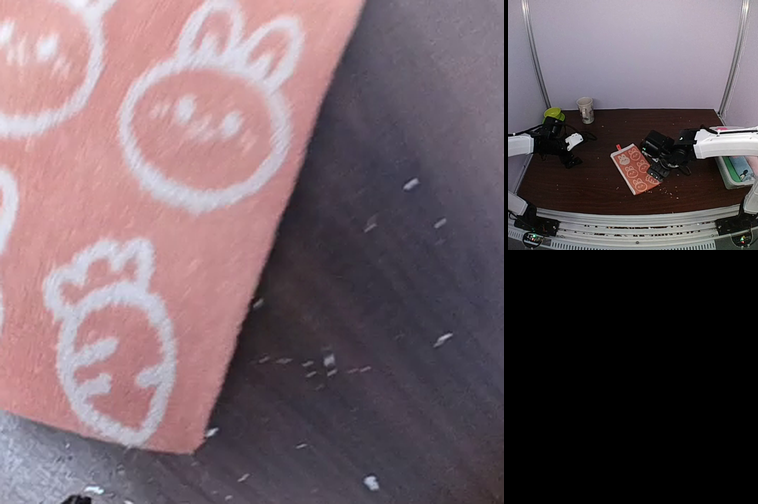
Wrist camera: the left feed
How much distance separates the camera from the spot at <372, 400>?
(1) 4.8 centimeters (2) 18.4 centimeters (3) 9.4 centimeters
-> (2) 18.4 centimeters
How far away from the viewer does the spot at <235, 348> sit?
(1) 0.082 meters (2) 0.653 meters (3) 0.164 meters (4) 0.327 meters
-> (3) 0.164 meters
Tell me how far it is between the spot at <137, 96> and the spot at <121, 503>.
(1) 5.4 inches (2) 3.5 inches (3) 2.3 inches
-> (1) 5.4 inches
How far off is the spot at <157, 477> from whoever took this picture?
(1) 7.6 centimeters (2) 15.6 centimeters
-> (2) 15.6 centimeters
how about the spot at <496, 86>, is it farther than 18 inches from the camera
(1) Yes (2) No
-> (2) No
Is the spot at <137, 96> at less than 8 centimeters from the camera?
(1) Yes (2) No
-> (2) No
